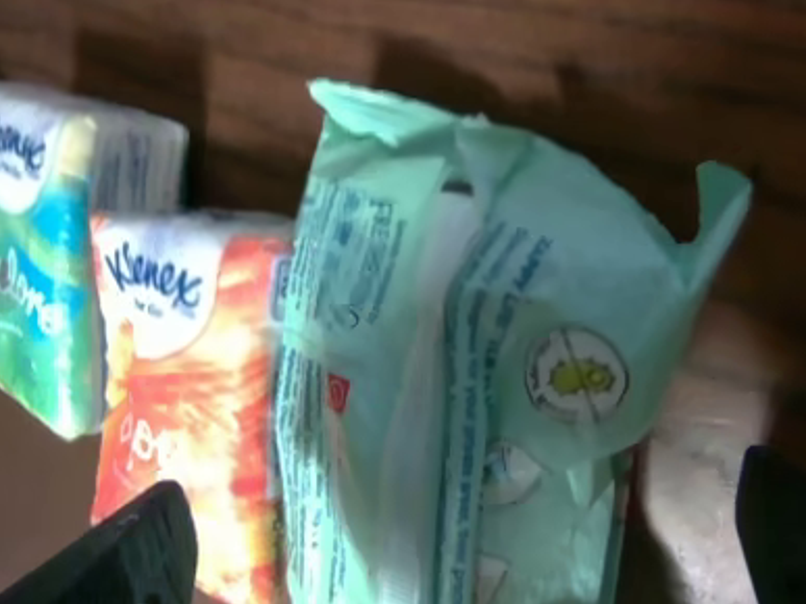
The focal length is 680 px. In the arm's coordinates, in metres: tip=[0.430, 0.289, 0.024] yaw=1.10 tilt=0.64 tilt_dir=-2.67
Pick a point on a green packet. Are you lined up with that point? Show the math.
Green packet: at (494, 292)
Spot straight below the gripper: (442, 524)
Gap right in the image ≈ 0.009 m
Gap up in the image ≈ 0.033 m
Image right, in the arm's axes = (cos(yaw), sin(yaw)) = (cos(1.10), sin(1.10)) = (0.454, 0.891)
Image up, in the arm's axes = (-sin(yaw), cos(yaw)) = (-0.891, 0.454)
Move = gap right × image right + gap up × image up = 0.009 × (0.454, 0.891) + 0.033 × (-0.891, 0.454) = (-0.025, 0.023) m
New position = tip + move = (0.430, 0.289) + (-0.025, 0.023) = (0.405, 0.312) m
Length of the move = √((-0.025)² + 0.023²) = 0.034 m
Lined up (within 0.02 m)? 0.034 ≥ 0.02, so no
